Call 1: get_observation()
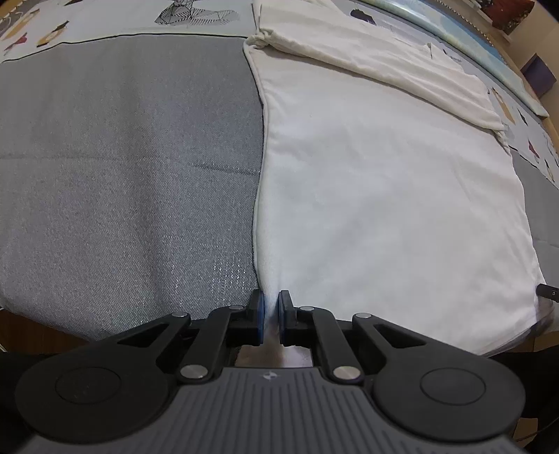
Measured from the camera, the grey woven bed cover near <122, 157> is 179 mm away.
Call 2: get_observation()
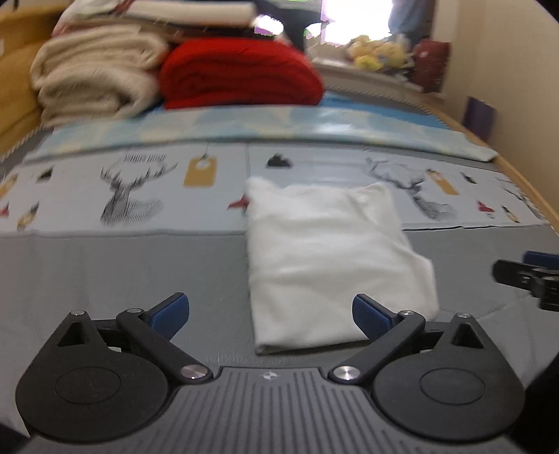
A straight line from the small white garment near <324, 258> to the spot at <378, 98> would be 1260 mm long.
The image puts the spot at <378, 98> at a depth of 1172 mm.
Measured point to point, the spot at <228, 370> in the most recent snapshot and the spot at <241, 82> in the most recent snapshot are 865 mm apart.
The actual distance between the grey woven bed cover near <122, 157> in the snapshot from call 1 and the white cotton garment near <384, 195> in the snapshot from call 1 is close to 224 mm.
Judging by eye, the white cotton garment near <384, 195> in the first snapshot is 212 mm from the camera.
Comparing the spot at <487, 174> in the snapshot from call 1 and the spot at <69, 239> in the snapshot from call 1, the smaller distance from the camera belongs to the spot at <69, 239> in the snapshot from call 1.
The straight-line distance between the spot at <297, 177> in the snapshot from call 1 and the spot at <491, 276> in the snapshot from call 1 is 249 mm.
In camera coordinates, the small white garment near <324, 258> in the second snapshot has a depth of 293 mm.
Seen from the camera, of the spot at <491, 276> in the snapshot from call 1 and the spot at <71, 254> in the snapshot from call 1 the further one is the spot at <491, 276> in the snapshot from call 1.
